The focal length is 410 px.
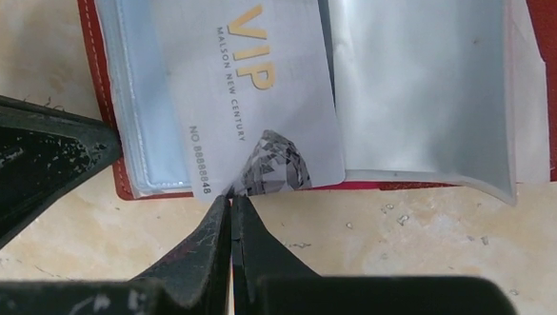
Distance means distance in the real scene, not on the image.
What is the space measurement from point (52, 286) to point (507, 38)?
0.369ft

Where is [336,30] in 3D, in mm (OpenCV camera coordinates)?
(18, -40, 129)

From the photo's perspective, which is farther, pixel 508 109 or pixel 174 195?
pixel 174 195

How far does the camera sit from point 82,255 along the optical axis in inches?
6.89

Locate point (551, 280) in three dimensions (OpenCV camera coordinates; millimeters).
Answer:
(95, 43, 152)

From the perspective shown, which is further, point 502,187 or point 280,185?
point 280,185

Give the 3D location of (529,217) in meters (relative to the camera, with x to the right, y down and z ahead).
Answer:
(0.086, 0.020, 0.148)

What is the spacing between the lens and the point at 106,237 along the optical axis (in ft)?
0.56

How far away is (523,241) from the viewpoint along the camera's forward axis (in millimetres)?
150

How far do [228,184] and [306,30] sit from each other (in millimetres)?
58

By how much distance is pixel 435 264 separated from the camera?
15.6 cm

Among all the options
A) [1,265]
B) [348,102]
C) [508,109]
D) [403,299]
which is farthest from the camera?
[1,265]

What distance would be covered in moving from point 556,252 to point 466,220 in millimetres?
31

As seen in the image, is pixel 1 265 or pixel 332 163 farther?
pixel 1 265

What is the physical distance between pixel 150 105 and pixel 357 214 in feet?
0.28

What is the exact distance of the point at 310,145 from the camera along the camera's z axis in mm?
139

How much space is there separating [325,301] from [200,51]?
11.5 centimetres

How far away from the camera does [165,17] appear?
0.13 meters

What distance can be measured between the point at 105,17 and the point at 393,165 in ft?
0.36

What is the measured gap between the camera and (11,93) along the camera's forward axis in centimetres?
16.1

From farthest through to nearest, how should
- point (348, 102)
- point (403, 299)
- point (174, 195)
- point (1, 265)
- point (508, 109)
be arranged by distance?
point (1, 265) → point (174, 195) → point (348, 102) → point (508, 109) → point (403, 299)

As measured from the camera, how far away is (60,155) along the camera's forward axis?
5.19 inches

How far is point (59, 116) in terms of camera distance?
132 millimetres
